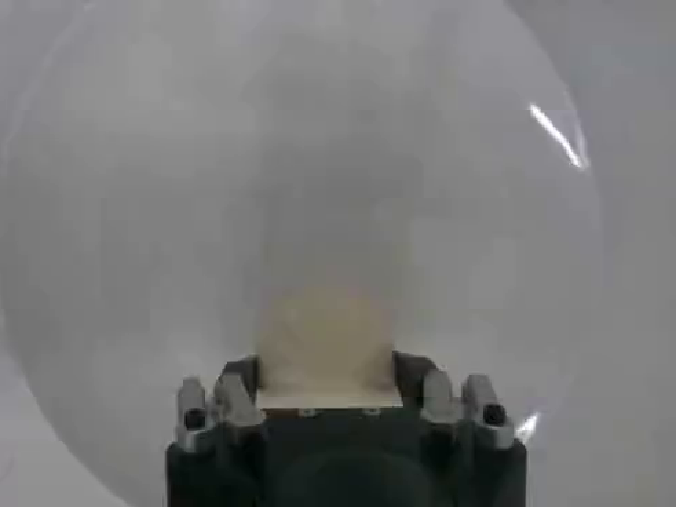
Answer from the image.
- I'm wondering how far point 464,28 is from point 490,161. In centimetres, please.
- 7.2 centimetres
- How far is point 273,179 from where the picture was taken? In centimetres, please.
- 23.3 centimetres
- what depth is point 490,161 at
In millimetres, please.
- 262 millimetres
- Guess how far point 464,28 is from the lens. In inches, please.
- 9.5 inches
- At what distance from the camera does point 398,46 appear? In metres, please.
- 0.240 metres
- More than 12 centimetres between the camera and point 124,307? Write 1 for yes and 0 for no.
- 1
